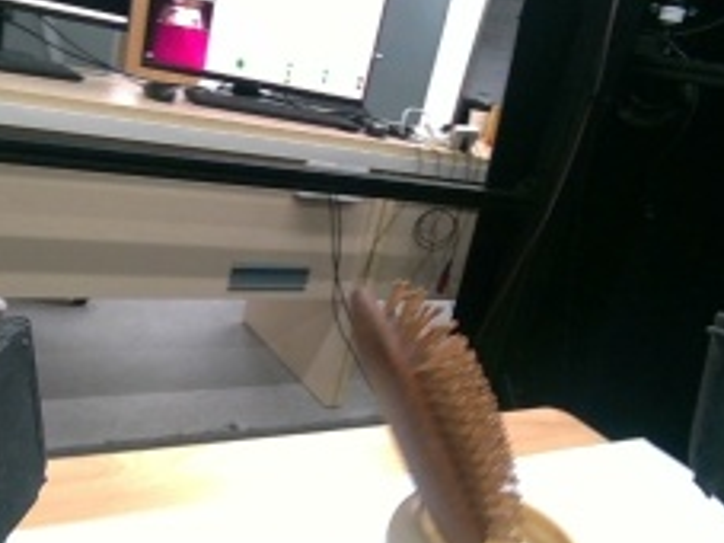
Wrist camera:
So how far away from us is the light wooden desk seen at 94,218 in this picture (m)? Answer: 1.39
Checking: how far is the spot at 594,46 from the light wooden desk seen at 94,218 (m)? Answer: 1.07
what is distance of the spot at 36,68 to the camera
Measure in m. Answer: 1.43
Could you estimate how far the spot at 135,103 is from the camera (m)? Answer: 1.37
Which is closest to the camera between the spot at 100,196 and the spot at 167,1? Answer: spot at 100,196
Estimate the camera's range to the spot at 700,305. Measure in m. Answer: 1.48
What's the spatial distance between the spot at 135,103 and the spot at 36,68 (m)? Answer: 0.26
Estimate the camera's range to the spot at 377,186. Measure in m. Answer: 1.33
